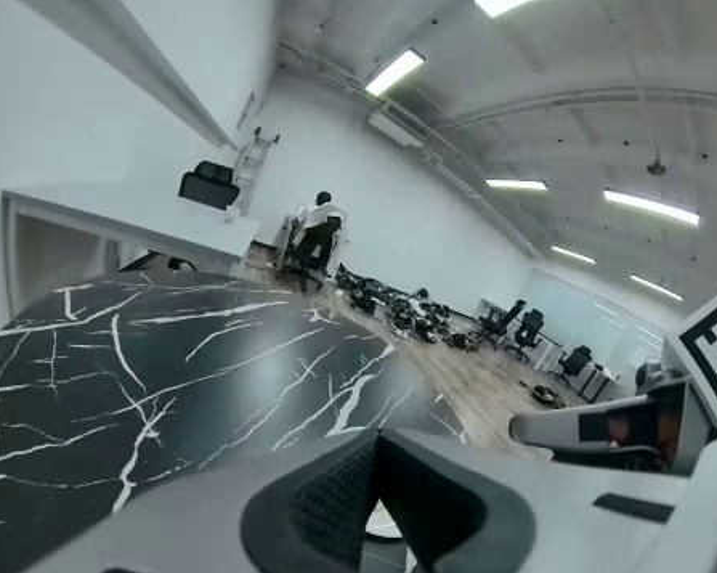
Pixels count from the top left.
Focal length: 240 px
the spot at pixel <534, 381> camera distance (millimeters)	3449
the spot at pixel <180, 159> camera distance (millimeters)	1936
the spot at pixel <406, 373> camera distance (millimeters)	544
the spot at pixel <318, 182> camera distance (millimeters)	4254
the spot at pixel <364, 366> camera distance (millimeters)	499
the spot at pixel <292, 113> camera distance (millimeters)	3776
